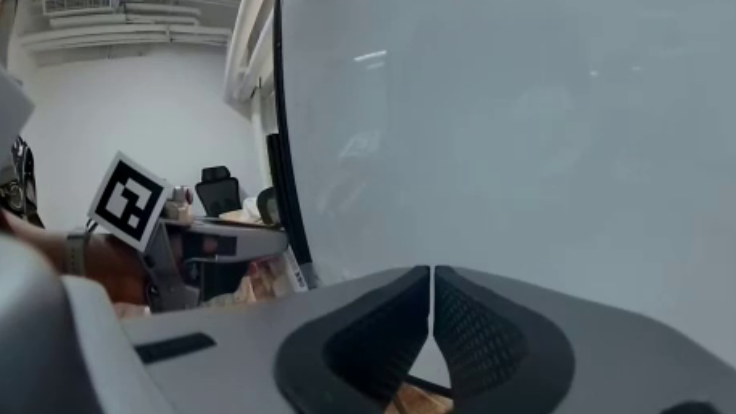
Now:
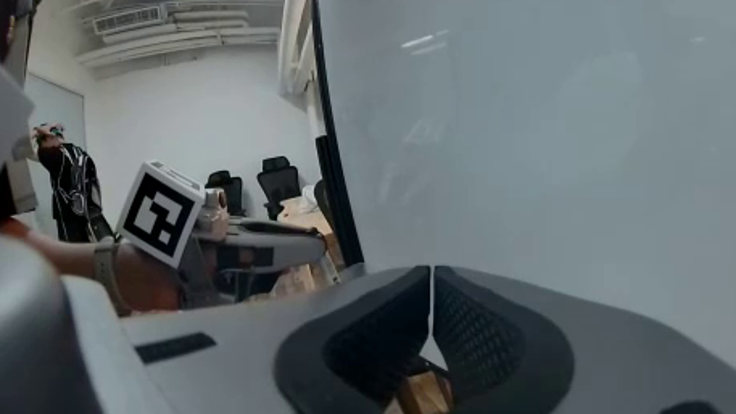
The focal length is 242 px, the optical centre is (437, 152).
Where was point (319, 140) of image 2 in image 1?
[271, 142]
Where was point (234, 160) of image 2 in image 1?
[174, 167]
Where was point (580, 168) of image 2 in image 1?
[509, 165]
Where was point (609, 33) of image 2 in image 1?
[534, 54]
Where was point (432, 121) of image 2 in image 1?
[383, 126]
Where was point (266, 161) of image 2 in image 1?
[206, 171]
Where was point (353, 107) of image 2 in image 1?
[308, 111]
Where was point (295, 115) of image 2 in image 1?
[238, 123]
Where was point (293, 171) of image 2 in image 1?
[234, 183]
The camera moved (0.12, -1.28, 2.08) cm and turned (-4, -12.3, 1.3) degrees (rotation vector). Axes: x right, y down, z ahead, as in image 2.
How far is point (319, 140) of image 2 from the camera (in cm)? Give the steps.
In image 1: (271, 142)
Lens distortion: too large to triangulate
Depth by eye ≈ 30.6 cm
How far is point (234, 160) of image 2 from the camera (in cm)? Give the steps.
In image 1: (174, 167)
Lens distortion: too large to triangulate
Depth by eye ≈ 238.1 cm
